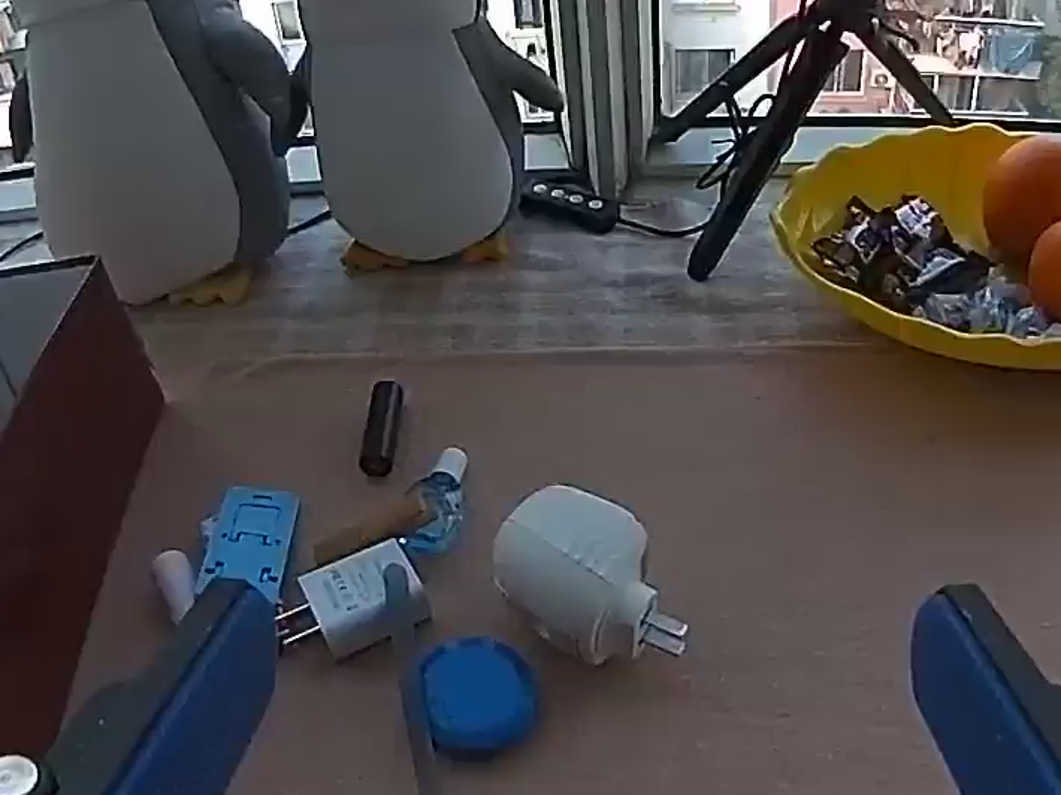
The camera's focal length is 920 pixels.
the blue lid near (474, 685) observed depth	13.1 in
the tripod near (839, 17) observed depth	18.9 in
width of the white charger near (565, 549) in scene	2.0 in
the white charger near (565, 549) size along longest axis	2.8 in
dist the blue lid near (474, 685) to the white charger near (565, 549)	2.6 in
